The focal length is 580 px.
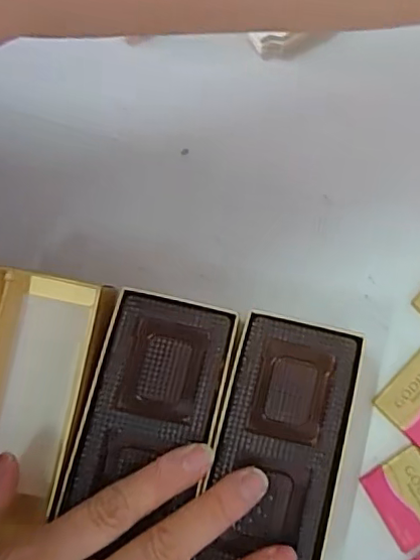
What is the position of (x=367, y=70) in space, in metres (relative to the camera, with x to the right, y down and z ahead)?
(0.089, -0.118, 0.312)

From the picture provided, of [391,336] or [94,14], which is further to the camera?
[391,336]

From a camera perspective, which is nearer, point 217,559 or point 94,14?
point 94,14

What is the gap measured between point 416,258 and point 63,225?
184mm

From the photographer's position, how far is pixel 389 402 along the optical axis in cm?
27.5

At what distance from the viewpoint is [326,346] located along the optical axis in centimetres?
25.8

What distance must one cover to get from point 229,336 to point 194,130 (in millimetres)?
118

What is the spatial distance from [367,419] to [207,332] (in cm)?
9.2

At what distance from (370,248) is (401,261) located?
0.058 ft

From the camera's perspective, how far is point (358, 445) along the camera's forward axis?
0.28 m

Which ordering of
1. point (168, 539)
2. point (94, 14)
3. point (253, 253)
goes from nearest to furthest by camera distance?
point (94, 14), point (168, 539), point (253, 253)

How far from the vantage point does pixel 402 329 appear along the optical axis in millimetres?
283

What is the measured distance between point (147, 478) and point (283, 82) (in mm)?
213

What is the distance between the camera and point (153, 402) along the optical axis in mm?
263

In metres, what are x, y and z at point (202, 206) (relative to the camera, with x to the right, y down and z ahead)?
(-0.002, -0.038, 0.304)

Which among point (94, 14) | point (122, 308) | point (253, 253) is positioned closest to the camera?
point (94, 14)

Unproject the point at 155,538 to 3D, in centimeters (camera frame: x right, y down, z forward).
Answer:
(-2.0, 10.2, 23.3)

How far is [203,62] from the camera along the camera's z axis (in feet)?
1.04

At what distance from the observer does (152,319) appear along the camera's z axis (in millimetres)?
265

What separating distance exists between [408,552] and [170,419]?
0.424 ft

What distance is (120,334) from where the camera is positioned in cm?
26.6

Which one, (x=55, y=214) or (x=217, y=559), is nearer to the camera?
(x=217, y=559)

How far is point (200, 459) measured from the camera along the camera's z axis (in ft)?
0.80
